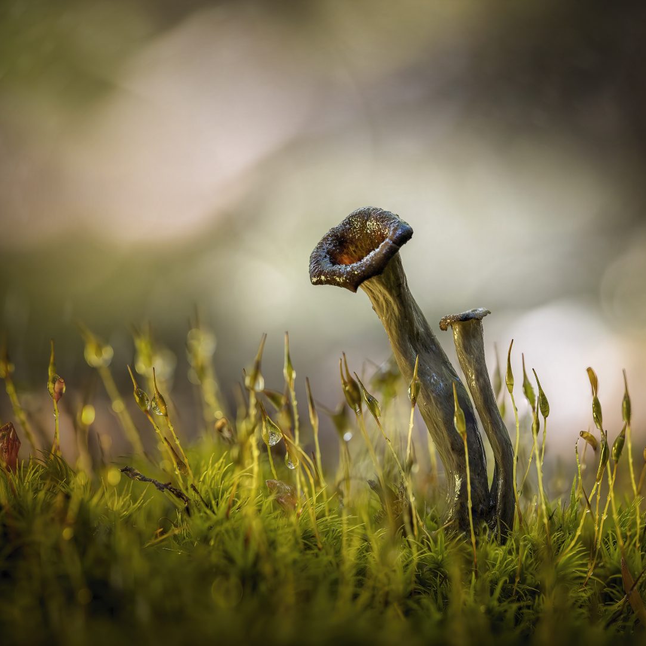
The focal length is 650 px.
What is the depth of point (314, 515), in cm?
6.7
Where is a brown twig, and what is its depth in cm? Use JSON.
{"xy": [159, 486], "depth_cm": 6.4}
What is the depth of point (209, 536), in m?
0.062
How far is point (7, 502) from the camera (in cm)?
6.0
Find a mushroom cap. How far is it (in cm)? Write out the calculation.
Location: (357, 248)
Edges: (310, 280), (402, 220)
Span in pixels = √((402 - 310)² + (280 - 220)²) = 110 px
True span ≈ 1.1 cm
Depth = focal length × true span / span in pixels = 650 × 1.1 / 110 = 6.5 cm
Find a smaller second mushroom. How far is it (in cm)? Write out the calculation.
Location: (486, 409)
Edges: (465, 313), (511, 527)
Span in pixels = √((511 - 465)² + (527 - 313)²) = 219 px
True span ≈ 2.4 cm
Depth = focal length × true span / span in pixels = 650 × 2.4 / 219 = 7.1 cm
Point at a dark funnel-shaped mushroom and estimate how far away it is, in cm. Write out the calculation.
Location: (407, 339)
Edges: (348, 217), (486, 513)
Span in pixels = √((486 - 348)² + (513 - 217)²) = 327 px
True span ≈ 3.5 cm
Depth = focal length × true span / span in pixels = 650 × 3.5 / 327 = 7.0 cm
